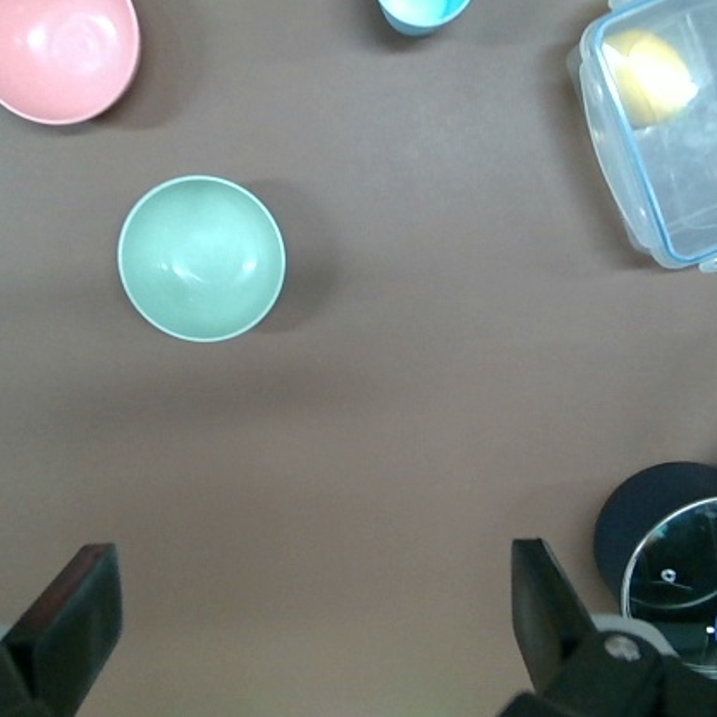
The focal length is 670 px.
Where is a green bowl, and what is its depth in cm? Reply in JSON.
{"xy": [203, 248], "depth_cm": 58.4}
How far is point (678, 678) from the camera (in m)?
0.102
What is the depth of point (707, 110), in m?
0.529
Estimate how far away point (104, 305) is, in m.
0.601
